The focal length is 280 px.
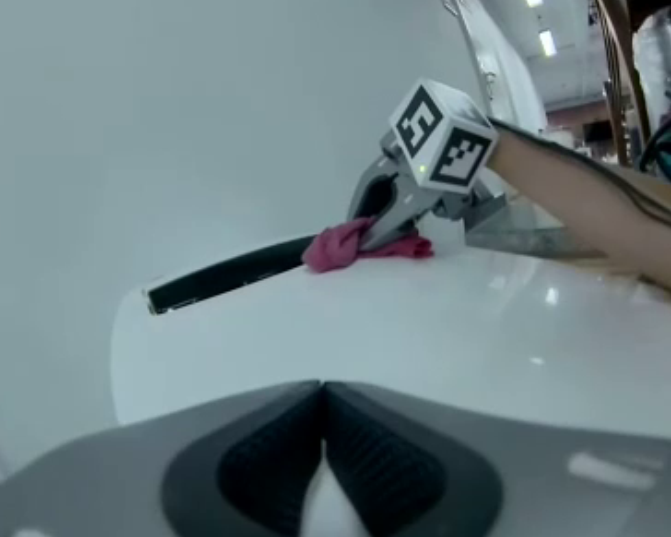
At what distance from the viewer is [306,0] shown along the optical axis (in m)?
0.644

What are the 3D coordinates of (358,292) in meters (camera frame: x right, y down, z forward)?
(0.021, 0.022, 0.258)

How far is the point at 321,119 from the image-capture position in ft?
2.281

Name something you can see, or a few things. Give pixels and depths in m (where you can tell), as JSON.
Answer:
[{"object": "cloth", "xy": [332, 250], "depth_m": 0.304}, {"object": "lid", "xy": [458, 344]}]

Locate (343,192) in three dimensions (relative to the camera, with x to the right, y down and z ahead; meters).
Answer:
(0.025, -0.211, 0.756)

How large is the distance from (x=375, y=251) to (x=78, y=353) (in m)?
0.514

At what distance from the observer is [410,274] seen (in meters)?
0.285

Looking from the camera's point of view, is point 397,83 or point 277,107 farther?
point 397,83

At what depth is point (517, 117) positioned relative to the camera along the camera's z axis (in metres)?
2.353

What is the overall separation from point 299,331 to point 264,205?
0.449 metres

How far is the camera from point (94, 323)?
0.378 meters

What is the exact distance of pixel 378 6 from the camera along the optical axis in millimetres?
894

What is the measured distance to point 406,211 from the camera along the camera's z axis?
285 mm

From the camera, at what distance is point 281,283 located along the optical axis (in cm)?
30.1

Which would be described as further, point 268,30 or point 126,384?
point 268,30

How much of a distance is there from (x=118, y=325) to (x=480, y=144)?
38.5 cm

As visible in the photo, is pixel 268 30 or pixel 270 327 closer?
pixel 270 327

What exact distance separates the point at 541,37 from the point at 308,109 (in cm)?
536.1
